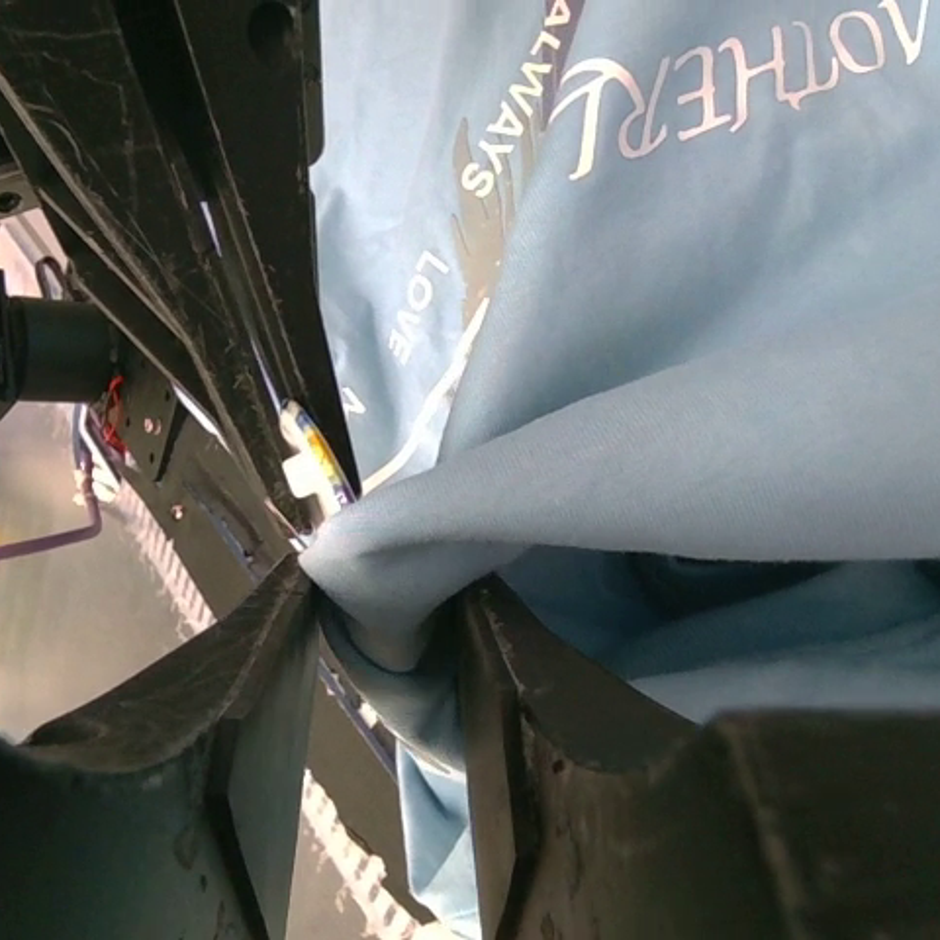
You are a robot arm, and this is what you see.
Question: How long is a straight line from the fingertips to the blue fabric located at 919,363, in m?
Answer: 0.087

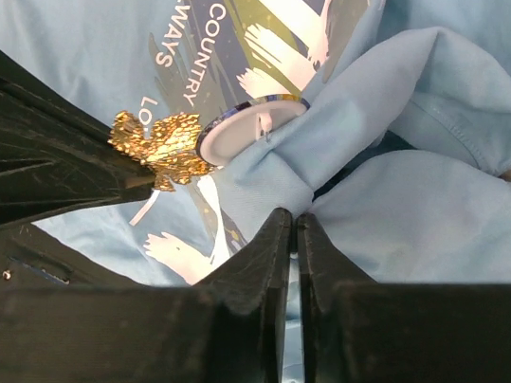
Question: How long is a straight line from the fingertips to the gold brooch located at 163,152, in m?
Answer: 0.059

